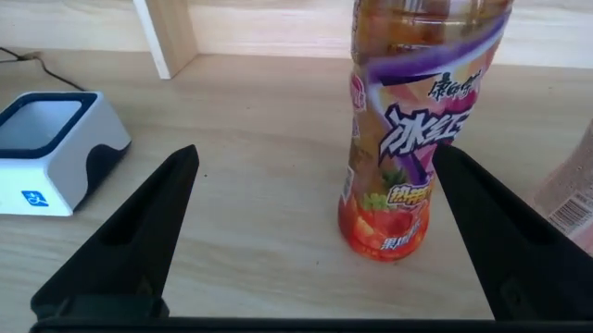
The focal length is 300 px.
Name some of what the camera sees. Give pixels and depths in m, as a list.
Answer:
- purple-capped bottle (407,139): 0.144 m

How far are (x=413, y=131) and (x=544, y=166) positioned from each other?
0.750 ft

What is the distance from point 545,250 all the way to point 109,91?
51.8 cm

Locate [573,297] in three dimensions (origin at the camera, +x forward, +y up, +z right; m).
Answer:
(0.063, -0.026, 0.058)

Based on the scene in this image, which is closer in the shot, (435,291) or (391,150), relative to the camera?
(391,150)

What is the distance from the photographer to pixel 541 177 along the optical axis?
27.2cm

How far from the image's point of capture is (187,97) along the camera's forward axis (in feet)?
1.347

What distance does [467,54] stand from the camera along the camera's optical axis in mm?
113

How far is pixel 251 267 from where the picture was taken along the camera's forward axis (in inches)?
8.72

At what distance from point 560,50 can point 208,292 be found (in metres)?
0.509

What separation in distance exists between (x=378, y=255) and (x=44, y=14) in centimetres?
71.6

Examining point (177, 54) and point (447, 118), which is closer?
point (447, 118)

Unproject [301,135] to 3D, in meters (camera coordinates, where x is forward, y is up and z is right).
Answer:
(0.332, 0.038, 0.007)

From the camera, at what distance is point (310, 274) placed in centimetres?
21.5

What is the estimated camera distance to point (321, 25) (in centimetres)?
44.1

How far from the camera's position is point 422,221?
0.200 metres

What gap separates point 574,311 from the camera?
0.201ft
